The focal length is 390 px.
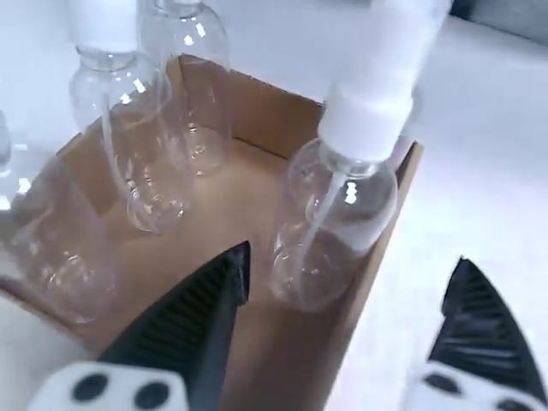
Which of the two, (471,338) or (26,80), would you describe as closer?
(471,338)

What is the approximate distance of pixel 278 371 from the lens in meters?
0.189

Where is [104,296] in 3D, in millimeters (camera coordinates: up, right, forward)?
(-49, -84, 199)

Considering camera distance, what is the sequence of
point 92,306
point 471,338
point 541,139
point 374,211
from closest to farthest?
point 471,338
point 374,211
point 92,306
point 541,139

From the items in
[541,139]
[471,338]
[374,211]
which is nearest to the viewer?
[471,338]

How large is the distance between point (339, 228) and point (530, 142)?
0.232 metres

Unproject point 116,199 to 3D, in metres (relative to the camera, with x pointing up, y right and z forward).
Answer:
(0.000, -0.094, 0.240)

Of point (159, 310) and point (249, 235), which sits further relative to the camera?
point (249, 235)

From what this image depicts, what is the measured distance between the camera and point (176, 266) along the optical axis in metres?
0.218

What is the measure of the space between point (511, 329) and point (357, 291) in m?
0.079

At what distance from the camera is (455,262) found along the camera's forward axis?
0.232 metres

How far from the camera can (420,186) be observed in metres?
0.266

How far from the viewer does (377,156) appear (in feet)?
0.411

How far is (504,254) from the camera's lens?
9.30 inches

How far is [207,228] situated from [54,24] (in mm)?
261

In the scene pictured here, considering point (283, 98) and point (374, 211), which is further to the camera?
point (283, 98)

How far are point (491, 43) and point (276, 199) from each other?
0.907ft

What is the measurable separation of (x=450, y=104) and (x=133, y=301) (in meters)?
0.276

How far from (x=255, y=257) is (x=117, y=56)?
0.413 feet

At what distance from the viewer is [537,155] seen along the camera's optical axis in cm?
28.7

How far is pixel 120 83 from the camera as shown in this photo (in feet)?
0.503

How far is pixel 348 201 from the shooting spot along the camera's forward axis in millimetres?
140

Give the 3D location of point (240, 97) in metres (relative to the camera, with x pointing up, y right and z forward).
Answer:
(0.066, -0.018, 0.249)
